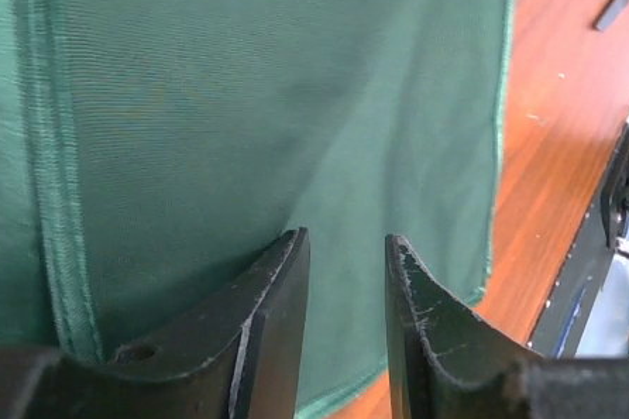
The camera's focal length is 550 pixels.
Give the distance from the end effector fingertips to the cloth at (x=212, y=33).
6.4 centimetres.
